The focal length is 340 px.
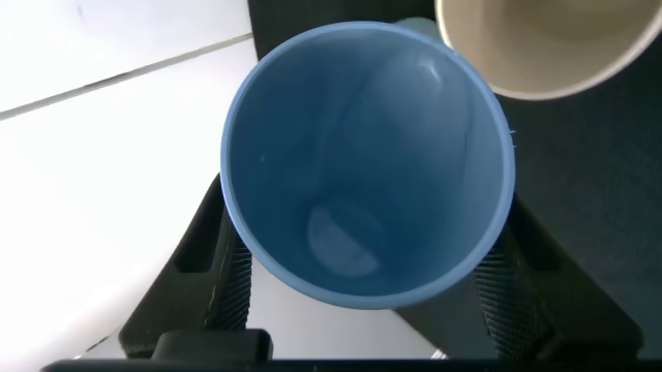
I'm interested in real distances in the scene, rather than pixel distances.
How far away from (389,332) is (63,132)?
21.69 inches

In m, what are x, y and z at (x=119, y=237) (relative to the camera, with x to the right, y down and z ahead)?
(-0.327, 0.084, 0.529)

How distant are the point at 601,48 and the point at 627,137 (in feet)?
0.298

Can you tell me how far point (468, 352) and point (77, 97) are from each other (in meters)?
0.591

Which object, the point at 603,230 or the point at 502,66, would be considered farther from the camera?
the point at 603,230

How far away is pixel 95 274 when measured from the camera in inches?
21.19

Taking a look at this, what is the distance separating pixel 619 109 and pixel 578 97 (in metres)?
0.022

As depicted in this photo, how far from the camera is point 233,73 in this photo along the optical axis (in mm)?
484

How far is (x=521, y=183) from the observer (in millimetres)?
268

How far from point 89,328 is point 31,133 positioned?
0.385m

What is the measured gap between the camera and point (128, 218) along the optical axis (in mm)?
523

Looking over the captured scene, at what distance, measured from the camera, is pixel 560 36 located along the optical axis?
17.9 centimetres

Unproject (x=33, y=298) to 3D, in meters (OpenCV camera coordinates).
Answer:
(-0.433, 0.169, 0.492)

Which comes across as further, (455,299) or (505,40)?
(455,299)

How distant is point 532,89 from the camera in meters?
0.143

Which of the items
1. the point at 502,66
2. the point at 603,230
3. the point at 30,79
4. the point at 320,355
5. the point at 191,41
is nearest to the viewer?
the point at 502,66

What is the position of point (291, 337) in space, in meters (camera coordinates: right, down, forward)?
(-0.058, 0.265, 0.577)

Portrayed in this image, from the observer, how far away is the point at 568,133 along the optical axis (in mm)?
224

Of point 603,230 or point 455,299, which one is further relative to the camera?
point 455,299

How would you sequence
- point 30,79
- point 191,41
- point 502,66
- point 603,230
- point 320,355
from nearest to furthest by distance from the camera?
point 502,66
point 603,230
point 30,79
point 191,41
point 320,355

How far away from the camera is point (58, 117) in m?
0.387

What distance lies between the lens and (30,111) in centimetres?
36.9

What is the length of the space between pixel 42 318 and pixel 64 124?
0.336 metres
